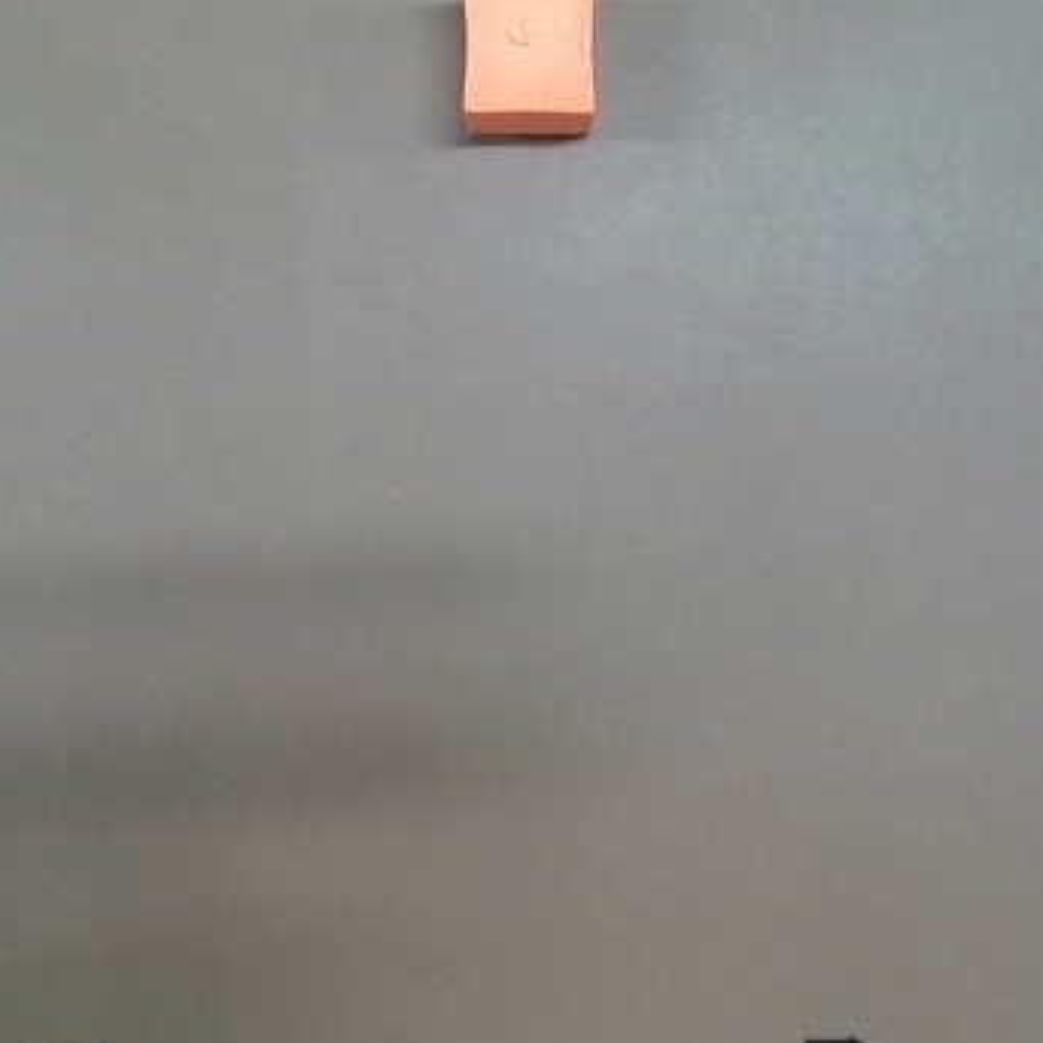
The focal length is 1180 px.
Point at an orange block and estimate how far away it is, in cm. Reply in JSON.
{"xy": [533, 44], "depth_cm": 53.4}
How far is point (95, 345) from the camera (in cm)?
59.8
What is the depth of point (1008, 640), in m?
0.621
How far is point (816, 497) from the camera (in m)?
0.607
